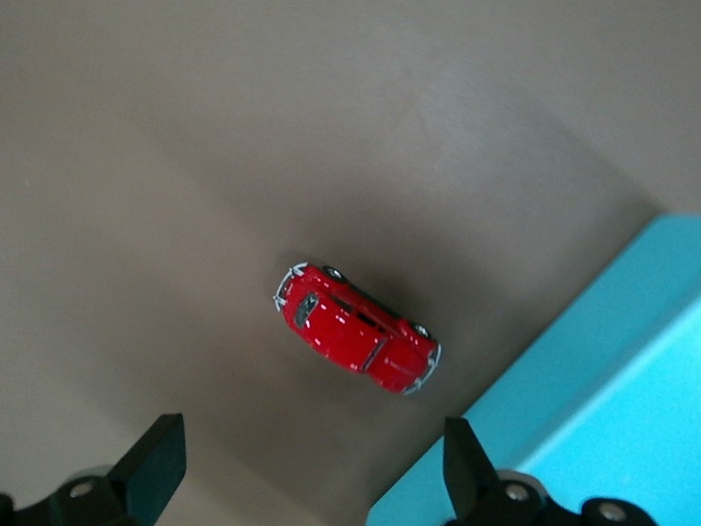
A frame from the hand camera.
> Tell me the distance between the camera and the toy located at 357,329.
Approximately 25.9 cm.
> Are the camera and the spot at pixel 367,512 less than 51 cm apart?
Yes.
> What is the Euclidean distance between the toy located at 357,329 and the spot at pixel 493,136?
Approximately 14.1 cm.
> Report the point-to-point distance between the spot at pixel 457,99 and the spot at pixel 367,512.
Approximately 30.4 cm.
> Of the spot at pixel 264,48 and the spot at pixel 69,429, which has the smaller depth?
The spot at pixel 264,48.
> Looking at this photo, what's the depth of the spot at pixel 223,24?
Approximately 27.4 cm.
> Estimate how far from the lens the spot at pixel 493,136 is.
Approximately 26.6 cm.
